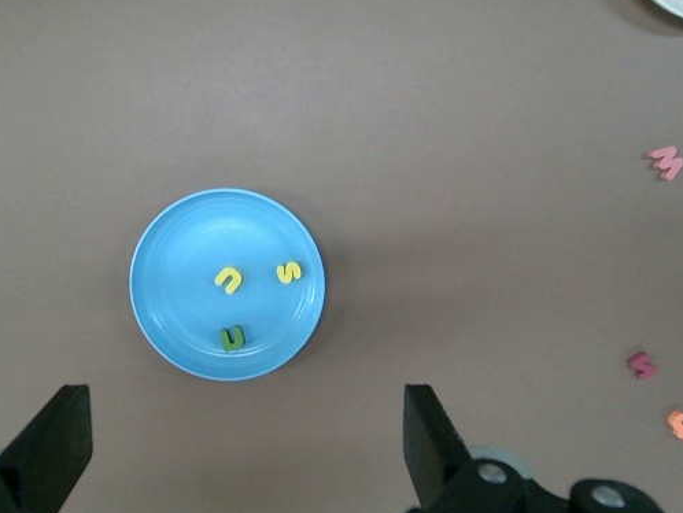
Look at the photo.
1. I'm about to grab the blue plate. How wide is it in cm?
about 19.6 centimeters
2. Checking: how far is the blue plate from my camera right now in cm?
about 55.0 centimeters
